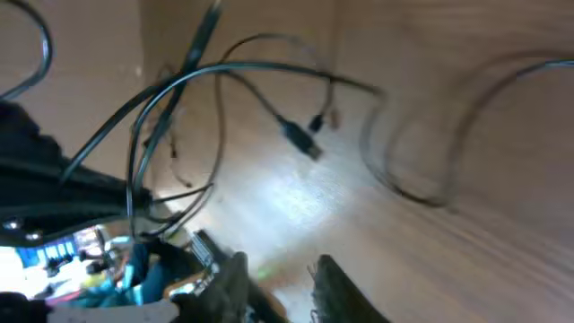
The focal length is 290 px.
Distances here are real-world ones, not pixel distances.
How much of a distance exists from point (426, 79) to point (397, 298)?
0.23 metres

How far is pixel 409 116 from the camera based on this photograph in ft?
0.88

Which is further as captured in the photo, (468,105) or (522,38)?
(468,105)

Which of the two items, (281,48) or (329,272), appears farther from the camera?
(281,48)

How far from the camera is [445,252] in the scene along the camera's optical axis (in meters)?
0.27

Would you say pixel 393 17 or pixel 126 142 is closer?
pixel 393 17

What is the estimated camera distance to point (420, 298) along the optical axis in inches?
11.68

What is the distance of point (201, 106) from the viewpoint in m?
0.59

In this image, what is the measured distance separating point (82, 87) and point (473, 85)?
852 millimetres

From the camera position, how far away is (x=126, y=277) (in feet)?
5.12

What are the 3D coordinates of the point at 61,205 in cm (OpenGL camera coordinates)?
(-11.3, -2.2, -14.5)

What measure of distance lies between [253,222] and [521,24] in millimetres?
437

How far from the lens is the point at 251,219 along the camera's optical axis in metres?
0.52

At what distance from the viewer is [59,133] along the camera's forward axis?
743mm

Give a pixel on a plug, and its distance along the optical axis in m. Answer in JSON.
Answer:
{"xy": [300, 139], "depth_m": 0.386}

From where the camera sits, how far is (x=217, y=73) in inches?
20.29

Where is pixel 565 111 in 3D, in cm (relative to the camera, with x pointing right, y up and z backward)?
(18.5, 3.2, -19.0)

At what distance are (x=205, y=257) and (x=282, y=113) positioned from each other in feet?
1.38
